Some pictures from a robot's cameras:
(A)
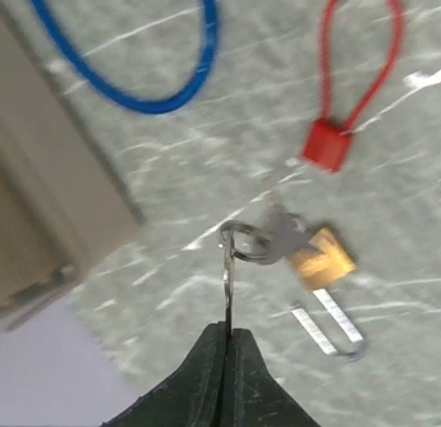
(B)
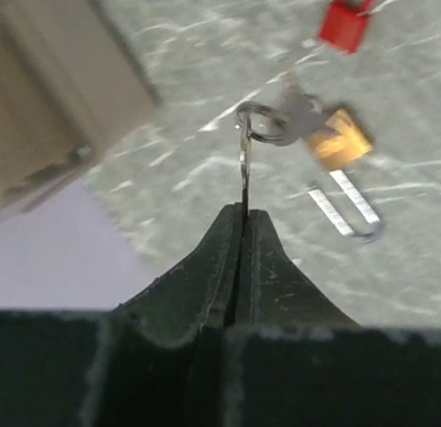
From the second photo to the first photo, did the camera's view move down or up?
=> Up
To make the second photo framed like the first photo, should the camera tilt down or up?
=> Up
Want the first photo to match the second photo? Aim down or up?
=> Down
